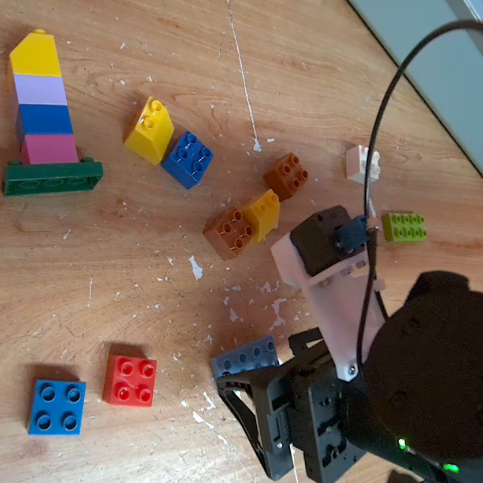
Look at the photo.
To place the small yellow brick @ x=149, y=137 at the dark blue brick @ x=61, y=397, the robot would have to move it horizontally to the left in the image.
Considering only the image's vertical axis, the way the dark blue brick @ x=61, y=397 lies from the small yellow brick @ x=149, y=137 is down.
